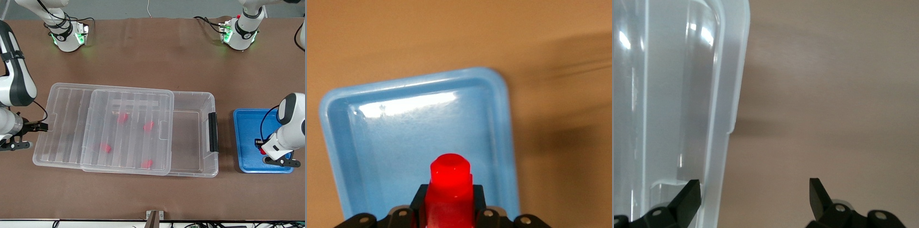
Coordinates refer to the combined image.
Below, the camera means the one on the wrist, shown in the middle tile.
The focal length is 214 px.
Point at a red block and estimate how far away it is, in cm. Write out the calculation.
Position in the image: (449, 200)
Opposite edges: (425, 199), (473, 199)
Size in pixels = 473 − 425 = 48 px
True size ≈ 3.0 cm
Depth = focal length × true size ÷ size in pixels = 214 × 3.0 ÷ 48 = 13.4 cm
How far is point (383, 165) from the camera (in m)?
0.323
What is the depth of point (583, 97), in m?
0.283
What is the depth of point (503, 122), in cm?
27.2
